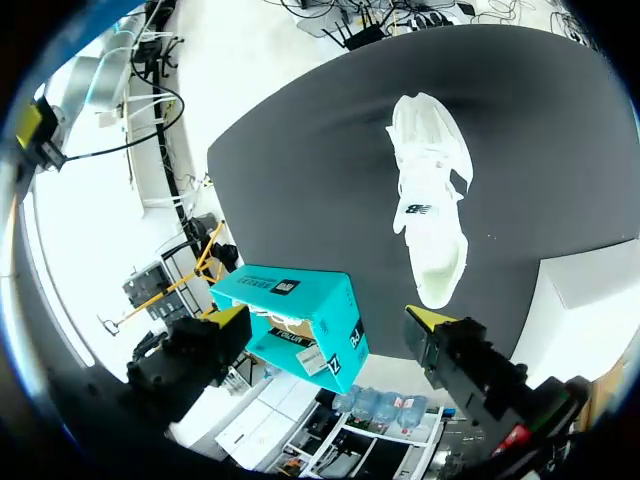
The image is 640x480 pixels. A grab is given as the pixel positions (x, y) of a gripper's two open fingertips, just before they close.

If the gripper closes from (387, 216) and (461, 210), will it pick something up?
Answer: Yes

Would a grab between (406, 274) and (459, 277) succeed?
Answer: No

